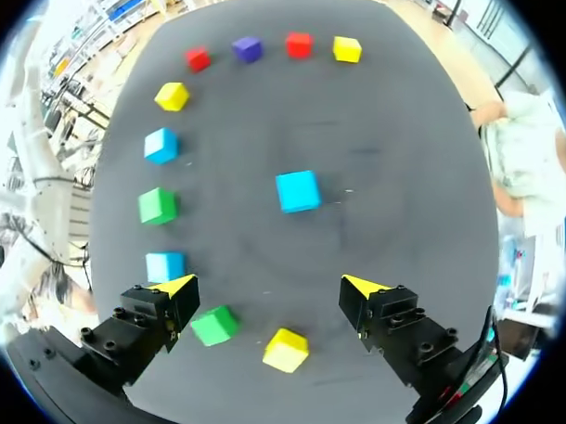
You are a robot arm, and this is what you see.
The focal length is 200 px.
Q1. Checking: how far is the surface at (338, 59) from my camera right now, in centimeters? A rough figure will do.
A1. 21 centimeters

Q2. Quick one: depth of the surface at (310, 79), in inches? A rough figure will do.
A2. 8 inches

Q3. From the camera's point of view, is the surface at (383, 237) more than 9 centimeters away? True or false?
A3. true

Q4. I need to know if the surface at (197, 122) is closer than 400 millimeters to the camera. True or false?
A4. true

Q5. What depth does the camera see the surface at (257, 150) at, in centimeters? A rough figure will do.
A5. 20 centimeters

